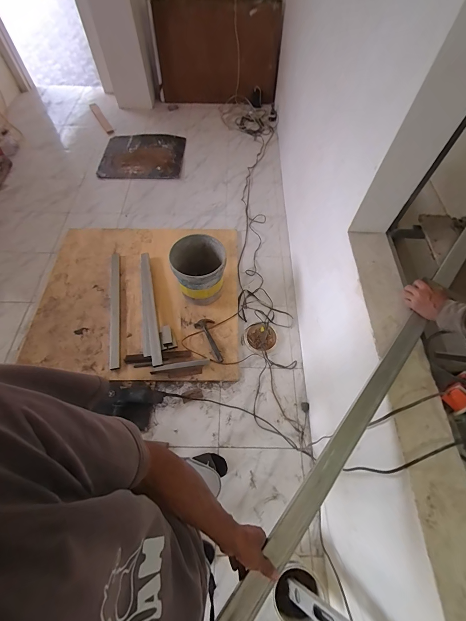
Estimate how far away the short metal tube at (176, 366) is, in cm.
149.8
